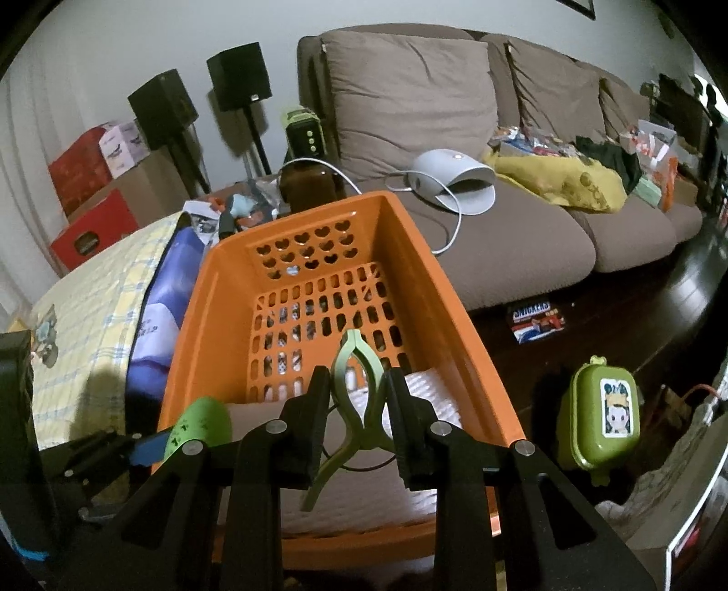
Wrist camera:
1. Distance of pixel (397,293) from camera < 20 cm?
no
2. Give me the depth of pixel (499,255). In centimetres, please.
about 46.6 cm
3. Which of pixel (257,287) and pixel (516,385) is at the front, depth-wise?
pixel (257,287)
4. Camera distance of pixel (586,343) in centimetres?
about 68.0 cm
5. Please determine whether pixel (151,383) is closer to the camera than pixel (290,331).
yes
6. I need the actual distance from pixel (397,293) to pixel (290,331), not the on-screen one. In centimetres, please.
about 12.3 cm
